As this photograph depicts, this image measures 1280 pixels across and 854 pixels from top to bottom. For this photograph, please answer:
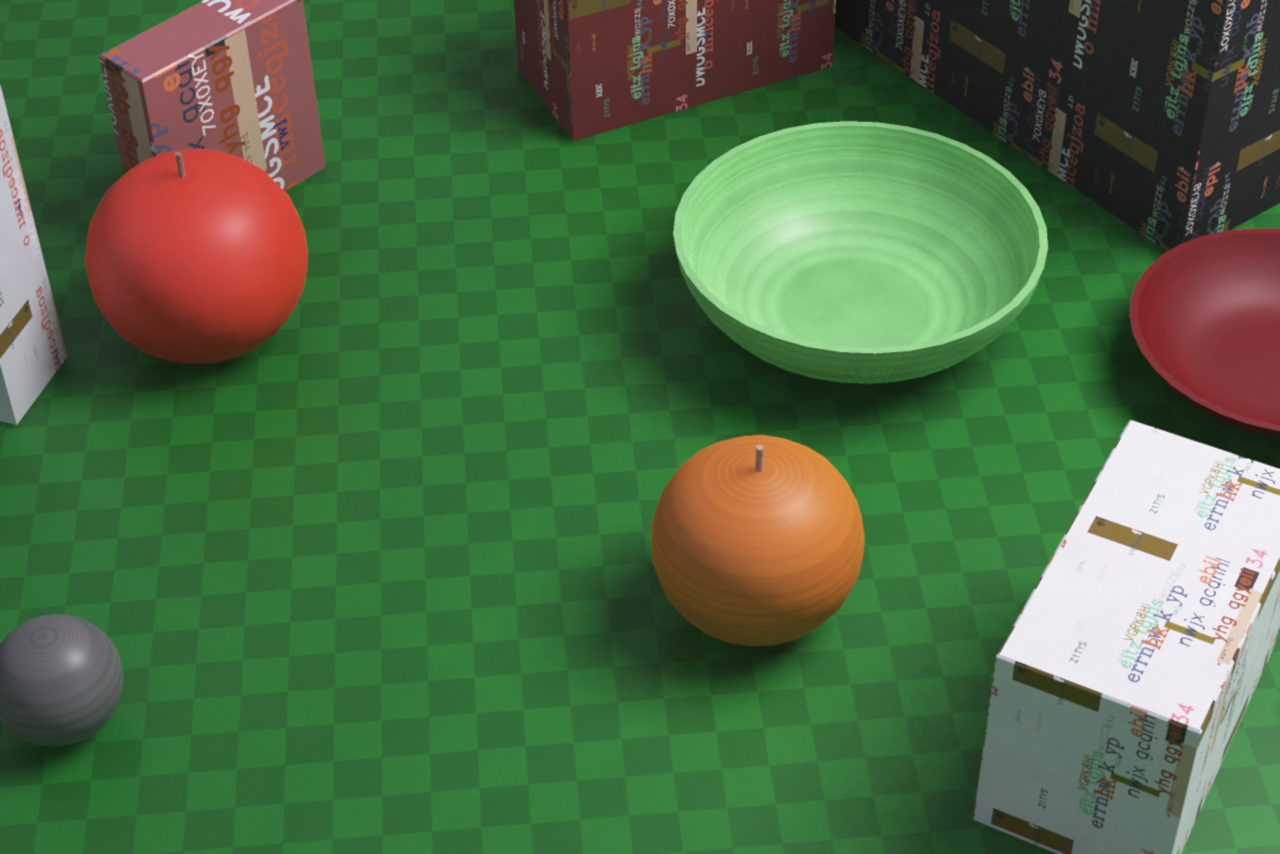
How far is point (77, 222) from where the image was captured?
0.958m

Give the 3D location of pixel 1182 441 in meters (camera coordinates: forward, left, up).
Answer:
(0.736, -0.175, -0.005)

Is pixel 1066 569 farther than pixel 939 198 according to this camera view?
No

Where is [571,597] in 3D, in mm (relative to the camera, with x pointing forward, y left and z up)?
(798, 24, -60)

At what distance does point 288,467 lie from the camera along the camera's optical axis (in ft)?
2.783

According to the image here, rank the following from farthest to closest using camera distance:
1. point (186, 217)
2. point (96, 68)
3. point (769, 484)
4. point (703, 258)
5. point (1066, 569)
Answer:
point (96, 68), point (703, 258), point (186, 217), point (769, 484), point (1066, 569)

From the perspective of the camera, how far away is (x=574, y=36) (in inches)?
37.74

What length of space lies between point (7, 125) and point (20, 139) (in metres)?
0.191

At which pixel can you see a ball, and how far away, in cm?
[58, 680], 72.5 cm

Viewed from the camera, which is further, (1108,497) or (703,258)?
(703,258)

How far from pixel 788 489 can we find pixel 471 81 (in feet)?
1.173

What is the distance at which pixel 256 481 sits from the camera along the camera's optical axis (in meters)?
0.843

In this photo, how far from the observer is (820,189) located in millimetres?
936

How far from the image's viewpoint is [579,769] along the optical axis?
0.743 m

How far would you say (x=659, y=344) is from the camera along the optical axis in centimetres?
89.6

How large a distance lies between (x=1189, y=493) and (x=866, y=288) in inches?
8.81

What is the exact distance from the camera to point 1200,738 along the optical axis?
0.653 metres

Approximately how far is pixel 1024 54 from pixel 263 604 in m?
0.395
